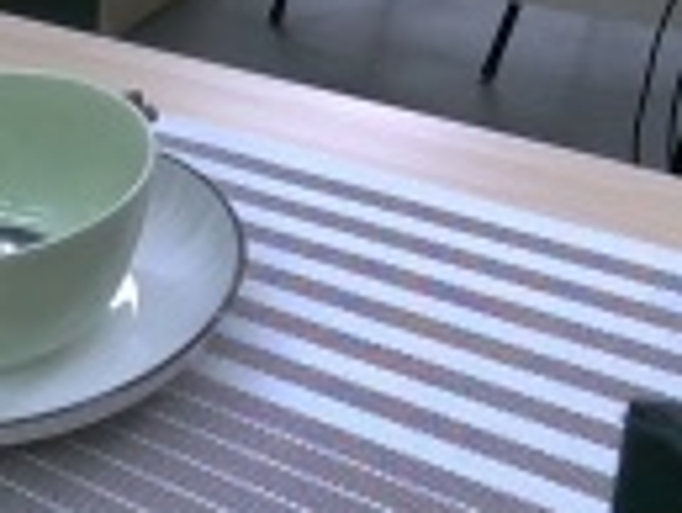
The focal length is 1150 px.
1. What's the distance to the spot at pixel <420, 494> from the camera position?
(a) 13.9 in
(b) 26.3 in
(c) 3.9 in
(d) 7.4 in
(a) 13.9 in
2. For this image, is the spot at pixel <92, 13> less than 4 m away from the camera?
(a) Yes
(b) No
(a) Yes
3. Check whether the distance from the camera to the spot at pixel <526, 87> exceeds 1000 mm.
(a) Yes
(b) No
(a) Yes
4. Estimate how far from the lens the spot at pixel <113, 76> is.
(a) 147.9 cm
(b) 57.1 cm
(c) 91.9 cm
(b) 57.1 cm
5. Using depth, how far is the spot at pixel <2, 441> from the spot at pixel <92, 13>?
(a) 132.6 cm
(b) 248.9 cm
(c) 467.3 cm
(a) 132.6 cm
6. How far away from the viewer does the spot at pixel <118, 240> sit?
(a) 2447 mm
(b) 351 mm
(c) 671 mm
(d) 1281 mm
(b) 351 mm
